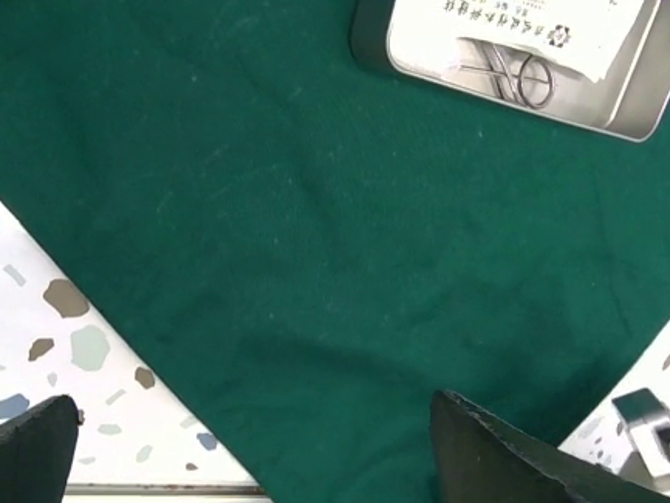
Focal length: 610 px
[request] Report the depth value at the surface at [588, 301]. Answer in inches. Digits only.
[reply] 17.6
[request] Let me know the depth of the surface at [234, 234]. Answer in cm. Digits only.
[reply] 28.4
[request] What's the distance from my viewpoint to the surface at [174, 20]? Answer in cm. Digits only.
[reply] 24.0
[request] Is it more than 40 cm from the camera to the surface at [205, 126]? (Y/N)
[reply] N
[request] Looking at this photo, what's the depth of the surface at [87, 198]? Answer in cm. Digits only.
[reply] 24.4
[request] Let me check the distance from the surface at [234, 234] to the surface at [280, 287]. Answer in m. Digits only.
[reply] 0.040
